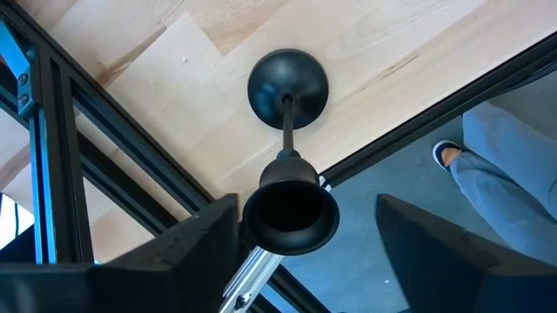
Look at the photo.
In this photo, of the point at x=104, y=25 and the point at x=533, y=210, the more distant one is the point at x=533, y=210.
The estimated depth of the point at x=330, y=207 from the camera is 4 in.
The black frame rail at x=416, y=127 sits 10 in from the camera.
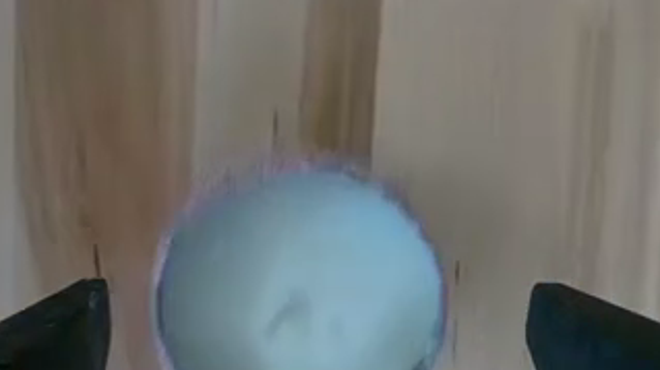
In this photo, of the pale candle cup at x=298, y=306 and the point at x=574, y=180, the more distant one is the point at x=574, y=180.
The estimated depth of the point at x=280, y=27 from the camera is 6 in.
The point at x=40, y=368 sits 3 in from the camera.
